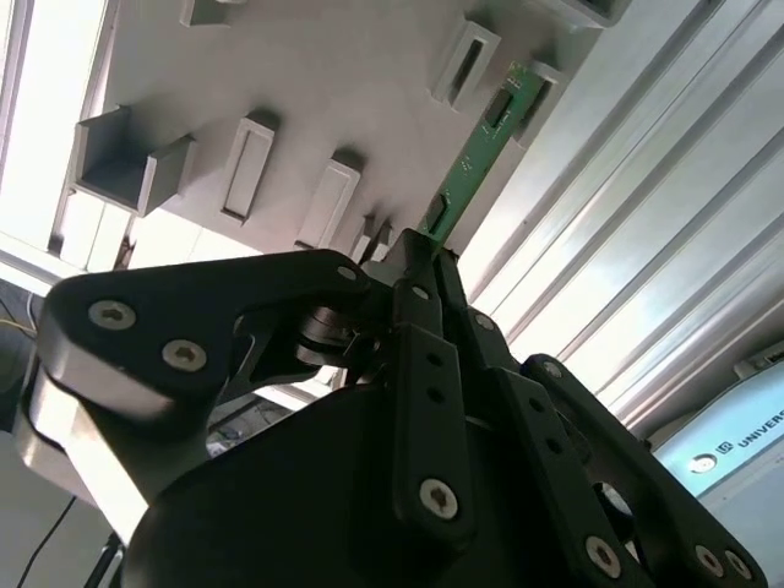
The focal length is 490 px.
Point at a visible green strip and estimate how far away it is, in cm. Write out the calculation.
Location: (507, 109)
Edge pixels: (432, 237), (529, 71)
Apparent size = √((529 − 432)² + (237 − 71)²) = 192 px
Real size ≈ 6.1 cm
Distance from the camera = focal length × real size / apparent size = 490 × 6.1 / 192 = 15.6 cm
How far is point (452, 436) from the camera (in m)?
0.077
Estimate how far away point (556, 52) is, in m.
0.227
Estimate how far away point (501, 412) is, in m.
0.096
